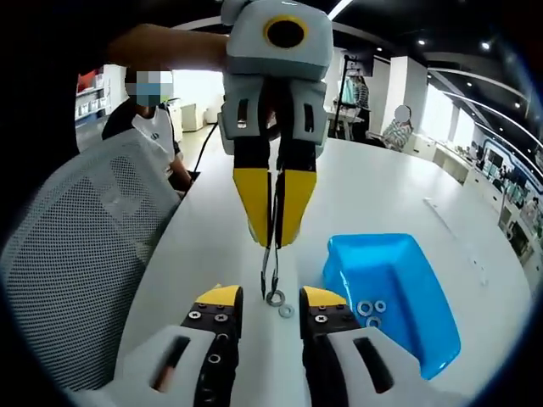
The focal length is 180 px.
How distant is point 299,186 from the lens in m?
0.11

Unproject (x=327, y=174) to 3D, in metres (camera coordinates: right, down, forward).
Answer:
(0.129, -0.079, 0.411)

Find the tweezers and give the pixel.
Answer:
[275, 281]

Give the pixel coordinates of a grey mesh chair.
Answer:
(75, 253)

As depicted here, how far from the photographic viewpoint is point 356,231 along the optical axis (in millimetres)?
256

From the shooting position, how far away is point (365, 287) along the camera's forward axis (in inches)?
6.86

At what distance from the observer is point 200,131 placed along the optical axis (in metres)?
3.63

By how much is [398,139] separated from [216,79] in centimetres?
393.6

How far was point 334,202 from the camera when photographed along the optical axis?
0.32 metres

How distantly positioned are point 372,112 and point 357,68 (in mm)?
2682

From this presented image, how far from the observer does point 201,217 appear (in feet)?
0.85

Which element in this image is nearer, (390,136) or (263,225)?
(263,225)

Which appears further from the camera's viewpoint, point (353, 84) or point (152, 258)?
point (353, 84)

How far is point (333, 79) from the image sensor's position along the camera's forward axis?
2940mm

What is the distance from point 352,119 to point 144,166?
2.25 meters

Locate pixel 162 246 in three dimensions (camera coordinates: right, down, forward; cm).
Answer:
(-15.0, 5.3, 20.6)

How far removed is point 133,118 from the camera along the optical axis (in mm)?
461

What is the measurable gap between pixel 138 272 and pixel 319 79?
303 millimetres

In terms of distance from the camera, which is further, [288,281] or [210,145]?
[210,145]

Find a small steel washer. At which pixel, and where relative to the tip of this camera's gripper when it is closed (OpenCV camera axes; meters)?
(275,298), offset (-0.002, 0.032, 0.042)
